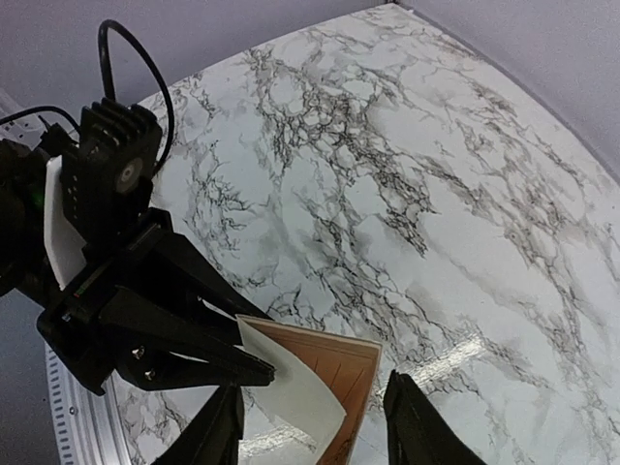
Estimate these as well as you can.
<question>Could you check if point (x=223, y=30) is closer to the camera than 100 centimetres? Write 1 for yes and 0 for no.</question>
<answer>1</answer>
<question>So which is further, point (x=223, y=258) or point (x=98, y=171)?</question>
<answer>Point (x=223, y=258)</answer>
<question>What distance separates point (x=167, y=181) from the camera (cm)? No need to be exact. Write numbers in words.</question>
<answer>Forty-six centimetres</answer>
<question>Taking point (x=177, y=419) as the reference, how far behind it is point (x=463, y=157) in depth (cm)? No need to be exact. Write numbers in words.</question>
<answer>Nine centimetres</answer>
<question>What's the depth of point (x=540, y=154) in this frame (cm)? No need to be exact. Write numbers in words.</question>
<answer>Thirty-six centimetres</answer>
